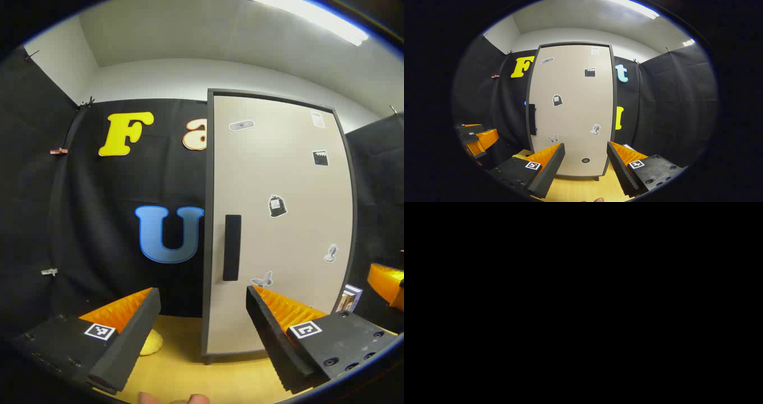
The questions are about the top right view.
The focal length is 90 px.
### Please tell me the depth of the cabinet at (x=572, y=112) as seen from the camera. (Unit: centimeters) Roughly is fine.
approximately 35 cm

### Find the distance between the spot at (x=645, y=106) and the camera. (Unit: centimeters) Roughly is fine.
approximately 88 cm

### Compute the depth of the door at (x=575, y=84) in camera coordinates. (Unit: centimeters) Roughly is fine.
approximately 35 cm

